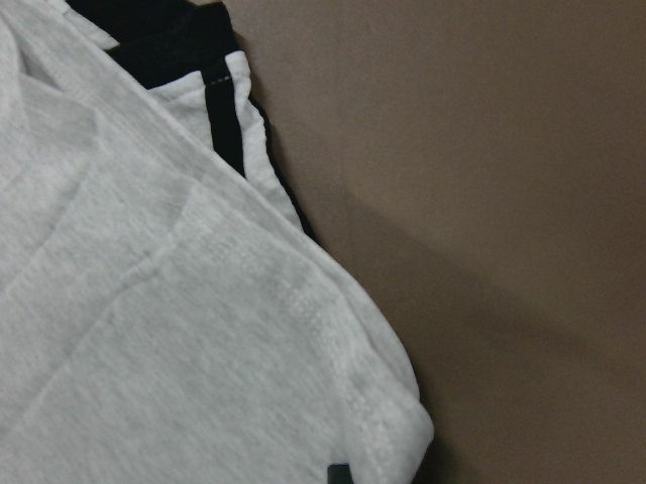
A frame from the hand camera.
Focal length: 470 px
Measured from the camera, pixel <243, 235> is 16.1 cm away.
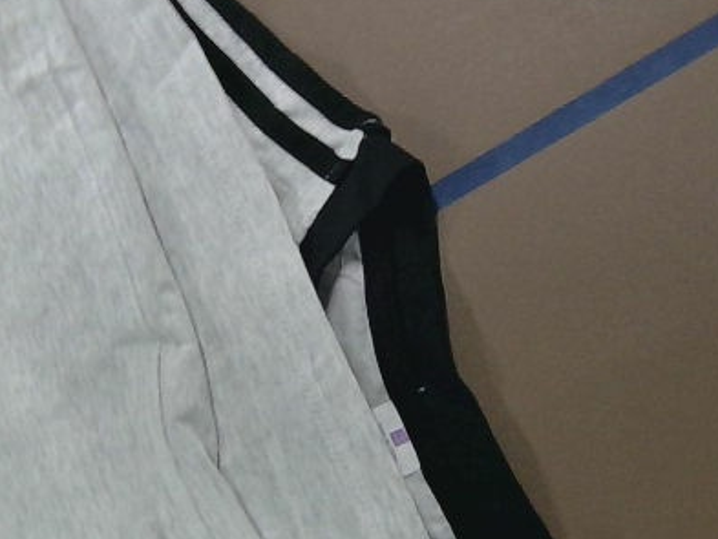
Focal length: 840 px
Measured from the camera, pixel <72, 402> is 33.9 cm away.
